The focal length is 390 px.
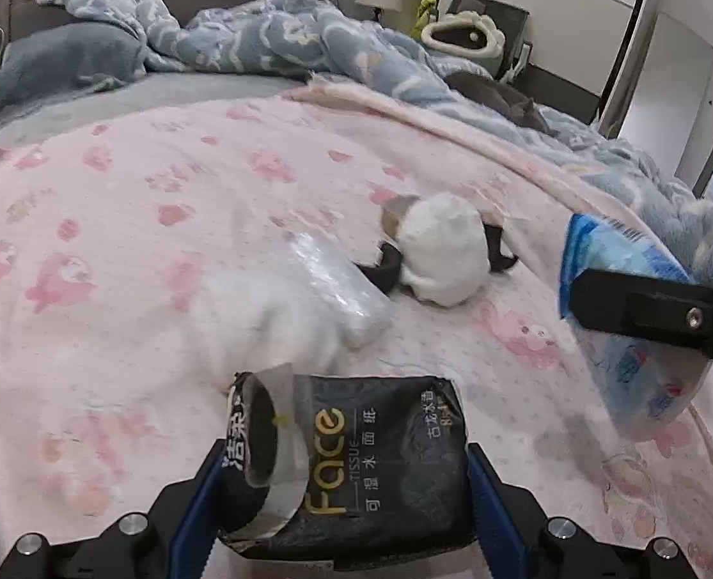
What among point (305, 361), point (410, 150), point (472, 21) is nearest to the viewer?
point (305, 361)

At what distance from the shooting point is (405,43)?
30.29 inches

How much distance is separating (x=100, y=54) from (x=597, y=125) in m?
2.05

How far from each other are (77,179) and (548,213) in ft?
1.41

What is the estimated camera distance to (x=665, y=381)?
92 mm

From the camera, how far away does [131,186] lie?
11.53 inches

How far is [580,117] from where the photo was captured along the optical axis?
164.4 cm

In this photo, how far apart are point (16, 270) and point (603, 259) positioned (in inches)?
13.08

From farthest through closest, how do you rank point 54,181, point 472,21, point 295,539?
1. point 472,21
2. point 54,181
3. point 295,539

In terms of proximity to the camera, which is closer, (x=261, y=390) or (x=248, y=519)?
(x=248, y=519)

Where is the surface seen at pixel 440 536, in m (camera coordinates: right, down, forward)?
(0.022, 0.063, 0.085)

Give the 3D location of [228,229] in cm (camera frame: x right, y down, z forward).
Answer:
(-8.8, -4.4, 26.2)

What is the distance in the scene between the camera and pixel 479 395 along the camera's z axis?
189 mm

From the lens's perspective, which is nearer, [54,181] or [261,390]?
[261,390]

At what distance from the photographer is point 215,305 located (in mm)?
146

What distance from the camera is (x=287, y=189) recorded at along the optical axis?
325mm

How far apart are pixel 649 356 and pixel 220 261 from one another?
0.23 m

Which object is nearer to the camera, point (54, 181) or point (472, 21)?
point (54, 181)

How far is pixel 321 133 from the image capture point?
46.3 cm

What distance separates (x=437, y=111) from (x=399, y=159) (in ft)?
0.37

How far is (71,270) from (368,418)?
0.718 ft

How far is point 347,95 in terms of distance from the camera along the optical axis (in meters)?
0.47

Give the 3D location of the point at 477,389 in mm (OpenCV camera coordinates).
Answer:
(63, 50, 191)
